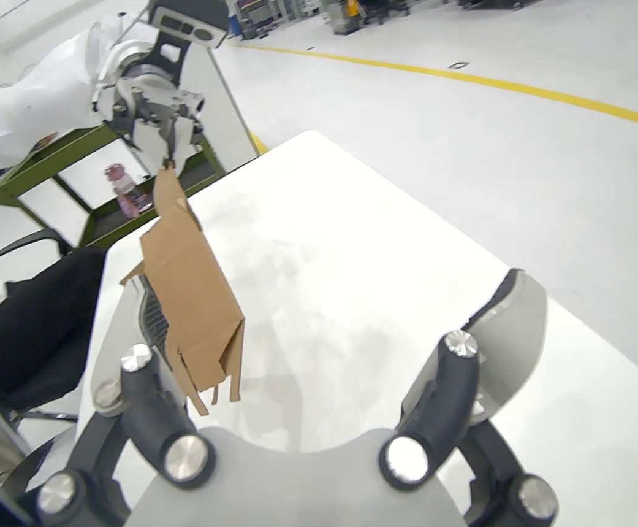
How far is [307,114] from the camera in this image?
2.273 meters

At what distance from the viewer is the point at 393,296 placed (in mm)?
358

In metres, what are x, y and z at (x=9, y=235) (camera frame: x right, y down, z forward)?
(-2.568, -0.225, 2.192)

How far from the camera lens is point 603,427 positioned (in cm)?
21.6

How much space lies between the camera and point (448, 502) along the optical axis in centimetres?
5.2

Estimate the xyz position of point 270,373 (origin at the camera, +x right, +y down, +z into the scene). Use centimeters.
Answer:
(-5.9, 13.0, 35.0)

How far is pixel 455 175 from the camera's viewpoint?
135.9 centimetres

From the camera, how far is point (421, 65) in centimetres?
220.8

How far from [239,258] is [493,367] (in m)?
0.460

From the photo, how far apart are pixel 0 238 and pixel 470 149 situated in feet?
11.577

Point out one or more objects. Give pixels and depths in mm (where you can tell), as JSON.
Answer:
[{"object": "green-framed cart", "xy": [81, 146], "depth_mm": 776}, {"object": "carton", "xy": [192, 288]}]

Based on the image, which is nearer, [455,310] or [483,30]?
[455,310]

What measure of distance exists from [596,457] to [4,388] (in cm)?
101.5

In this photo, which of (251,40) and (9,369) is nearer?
(9,369)

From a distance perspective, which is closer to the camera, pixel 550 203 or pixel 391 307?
pixel 391 307

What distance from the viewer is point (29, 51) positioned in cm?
390.9

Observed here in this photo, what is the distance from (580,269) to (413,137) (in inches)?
43.56

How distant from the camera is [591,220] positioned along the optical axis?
3.277 ft
